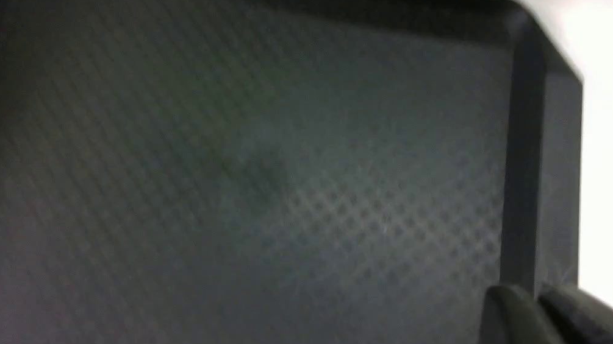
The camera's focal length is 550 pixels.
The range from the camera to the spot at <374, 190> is 14.1 in.
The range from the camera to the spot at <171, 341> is 12.9 in.
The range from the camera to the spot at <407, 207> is 14.0 in.
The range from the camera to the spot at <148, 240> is 13.6 in.
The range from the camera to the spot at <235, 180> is 14.1 in.
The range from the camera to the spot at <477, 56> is 15.3 in.
